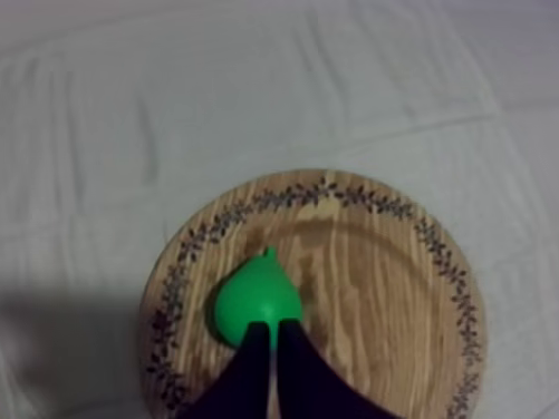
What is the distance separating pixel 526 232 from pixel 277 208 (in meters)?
0.299

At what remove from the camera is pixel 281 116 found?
473 millimetres

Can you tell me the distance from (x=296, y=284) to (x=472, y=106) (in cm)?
32.3

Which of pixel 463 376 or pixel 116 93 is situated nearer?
pixel 463 376

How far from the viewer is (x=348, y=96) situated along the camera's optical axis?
492 millimetres

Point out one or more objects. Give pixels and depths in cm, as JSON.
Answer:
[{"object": "board", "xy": [393, 302], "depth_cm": 40.1}, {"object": "pear", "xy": [253, 296], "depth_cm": 34.9}]

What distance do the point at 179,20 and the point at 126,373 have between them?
0.402 m

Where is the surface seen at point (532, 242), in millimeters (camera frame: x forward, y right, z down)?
(450, 302, 38)

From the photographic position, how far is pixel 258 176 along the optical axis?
0.440 meters

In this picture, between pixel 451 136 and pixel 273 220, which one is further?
pixel 451 136

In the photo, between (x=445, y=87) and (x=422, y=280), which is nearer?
(x=422, y=280)

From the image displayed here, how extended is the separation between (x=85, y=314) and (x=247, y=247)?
16.7 cm

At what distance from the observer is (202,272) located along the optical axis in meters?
0.390

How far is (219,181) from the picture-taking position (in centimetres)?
43.3

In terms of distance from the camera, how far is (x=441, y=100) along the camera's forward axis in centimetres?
49.6

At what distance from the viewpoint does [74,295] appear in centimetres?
36.8

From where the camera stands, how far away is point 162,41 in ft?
1.566

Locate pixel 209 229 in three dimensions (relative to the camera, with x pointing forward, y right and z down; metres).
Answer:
(0.403, -0.066, 0.018)
